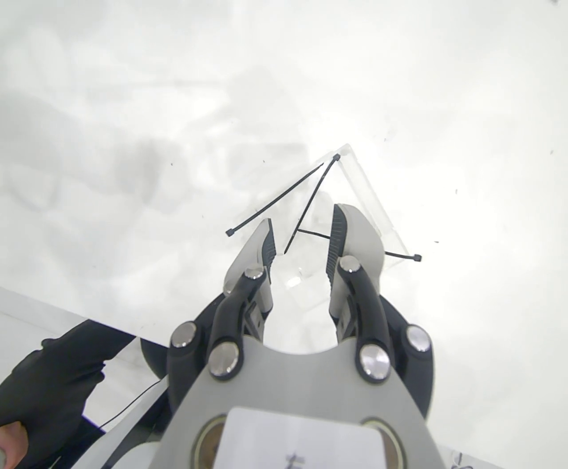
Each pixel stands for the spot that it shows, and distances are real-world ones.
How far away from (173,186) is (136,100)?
0.235ft

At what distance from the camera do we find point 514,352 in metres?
0.215

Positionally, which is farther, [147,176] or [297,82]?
[147,176]

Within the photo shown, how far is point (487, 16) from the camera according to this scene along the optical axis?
141 millimetres

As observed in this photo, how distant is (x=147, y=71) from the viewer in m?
0.155

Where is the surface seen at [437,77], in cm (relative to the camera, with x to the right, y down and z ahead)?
(10.4, -10.9, 15.2)

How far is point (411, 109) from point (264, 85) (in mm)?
118

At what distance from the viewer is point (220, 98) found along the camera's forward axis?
0.519 ft

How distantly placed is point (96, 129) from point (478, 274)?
370mm

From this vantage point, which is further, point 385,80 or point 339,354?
point 385,80

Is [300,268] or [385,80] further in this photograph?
[300,268]

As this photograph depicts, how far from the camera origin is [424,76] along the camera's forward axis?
15.1 centimetres

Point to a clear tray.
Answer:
[369,195]

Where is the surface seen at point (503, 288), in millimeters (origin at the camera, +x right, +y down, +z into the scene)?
(201, 69, 196)

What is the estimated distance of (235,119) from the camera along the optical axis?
16.2 cm

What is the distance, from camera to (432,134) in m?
0.162

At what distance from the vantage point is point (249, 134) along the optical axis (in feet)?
0.539

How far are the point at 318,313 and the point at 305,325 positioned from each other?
2.1cm
